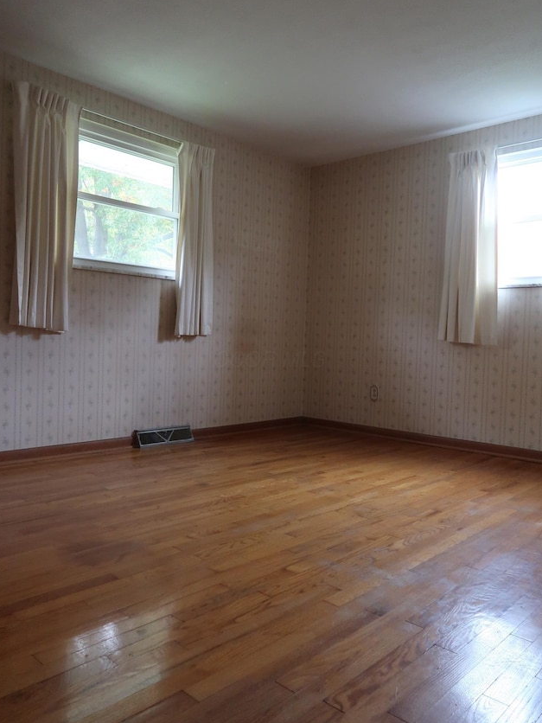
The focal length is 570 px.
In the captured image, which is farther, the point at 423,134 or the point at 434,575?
the point at 423,134

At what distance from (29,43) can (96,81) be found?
617 mm

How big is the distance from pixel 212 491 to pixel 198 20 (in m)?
2.77

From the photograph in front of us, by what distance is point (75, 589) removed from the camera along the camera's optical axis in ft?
6.54

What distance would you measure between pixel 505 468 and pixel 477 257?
68.3 inches

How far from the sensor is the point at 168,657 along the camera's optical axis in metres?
1.57

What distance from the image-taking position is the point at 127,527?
2.67 m

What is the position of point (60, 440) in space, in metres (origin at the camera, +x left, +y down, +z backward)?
(1.57, 0.59, -4.24)

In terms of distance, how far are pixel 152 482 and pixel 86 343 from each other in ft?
4.49

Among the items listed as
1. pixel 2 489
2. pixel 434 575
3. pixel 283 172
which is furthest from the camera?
pixel 283 172

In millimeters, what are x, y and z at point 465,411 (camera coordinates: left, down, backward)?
(-1710, 437, -5011)

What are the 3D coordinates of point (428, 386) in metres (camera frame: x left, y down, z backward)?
(-1.46, 0.23, -5.28)

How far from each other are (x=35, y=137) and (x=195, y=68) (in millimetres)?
1200

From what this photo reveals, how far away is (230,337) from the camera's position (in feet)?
18.0

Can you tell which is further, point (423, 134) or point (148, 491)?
point (423, 134)

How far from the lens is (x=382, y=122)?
16.0 feet

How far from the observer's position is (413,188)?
5.37 m

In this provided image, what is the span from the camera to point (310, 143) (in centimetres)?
544

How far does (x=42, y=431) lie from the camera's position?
163 inches

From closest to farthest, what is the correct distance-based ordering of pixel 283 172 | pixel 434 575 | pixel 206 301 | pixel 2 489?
pixel 434 575 → pixel 2 489 → pixel 206 301 → pixel 283 172

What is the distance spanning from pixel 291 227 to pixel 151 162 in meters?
1.80

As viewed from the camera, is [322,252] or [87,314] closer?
[87,314]

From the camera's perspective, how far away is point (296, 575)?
2.17 metres
